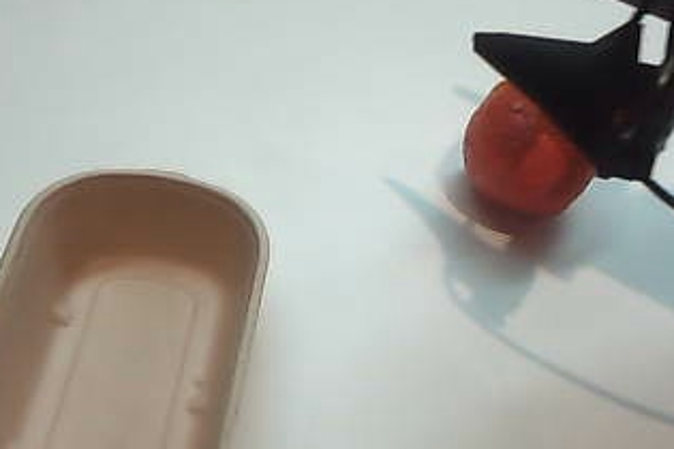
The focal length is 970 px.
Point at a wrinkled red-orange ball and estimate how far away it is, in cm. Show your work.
Position in the image: (523, 165)
Edge pixels: (473, 113), (565, 205)
Size in the image = sqrt((565 - 473)**2 + (205 - 113)**2) = 130 px
True size ~ 6.8 cm
Distance from the camera = focal length * true size / size in the image = 970 * 6.8 / 130 = 50.7 cm
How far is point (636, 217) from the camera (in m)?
0.553
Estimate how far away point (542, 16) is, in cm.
65.3
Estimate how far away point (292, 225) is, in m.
0.521
